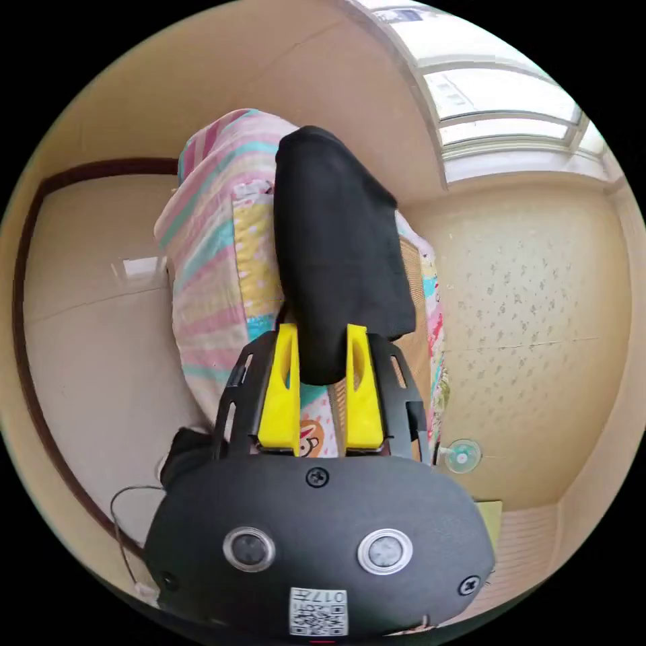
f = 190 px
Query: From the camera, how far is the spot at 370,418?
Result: 7.0 cm
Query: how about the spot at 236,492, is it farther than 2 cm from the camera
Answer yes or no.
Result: Yes
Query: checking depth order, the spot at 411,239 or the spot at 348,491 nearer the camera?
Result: The spot at 348,491
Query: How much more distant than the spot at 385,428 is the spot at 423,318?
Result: 82.5 cm
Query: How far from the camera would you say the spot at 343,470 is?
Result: 4.8 cm
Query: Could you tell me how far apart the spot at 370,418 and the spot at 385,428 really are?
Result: 0.7 cm
